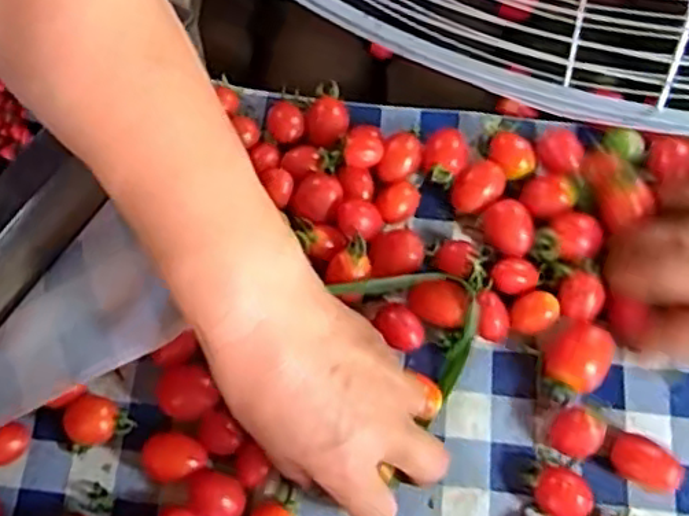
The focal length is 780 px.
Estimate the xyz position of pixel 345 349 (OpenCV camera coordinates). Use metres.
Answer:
(0.000, 0.040, 0.353)

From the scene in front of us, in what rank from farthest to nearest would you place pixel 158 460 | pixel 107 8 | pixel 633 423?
pixel 633 423
pixel 158 460
pixel 107 8

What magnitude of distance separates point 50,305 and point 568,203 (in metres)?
0.29

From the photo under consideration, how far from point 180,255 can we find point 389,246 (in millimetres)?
153

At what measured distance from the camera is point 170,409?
41.8 cm

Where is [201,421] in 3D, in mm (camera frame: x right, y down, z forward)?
(-76, 85, 418)

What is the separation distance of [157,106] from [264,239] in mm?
70

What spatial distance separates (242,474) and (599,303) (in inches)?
8.53

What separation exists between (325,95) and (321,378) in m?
0.20

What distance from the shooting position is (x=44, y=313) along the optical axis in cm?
39.7

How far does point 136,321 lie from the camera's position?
0.39 metres

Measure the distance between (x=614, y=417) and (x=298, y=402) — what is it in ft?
0.65

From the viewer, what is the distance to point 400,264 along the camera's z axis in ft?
1.44

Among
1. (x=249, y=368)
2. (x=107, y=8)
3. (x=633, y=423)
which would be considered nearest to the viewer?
(x=107, y=8)

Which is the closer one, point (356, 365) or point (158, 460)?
point (356, 365)

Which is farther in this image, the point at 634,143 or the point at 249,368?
the point at 634,143

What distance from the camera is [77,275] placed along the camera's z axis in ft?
1.32

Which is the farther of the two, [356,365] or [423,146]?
[423,146]

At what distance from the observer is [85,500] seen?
16.41 inches

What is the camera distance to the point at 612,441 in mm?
443

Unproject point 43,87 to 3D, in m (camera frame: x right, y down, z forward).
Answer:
(-0.121, -0.068, 0.301)

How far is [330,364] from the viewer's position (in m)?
0.35

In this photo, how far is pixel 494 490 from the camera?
0.43 m
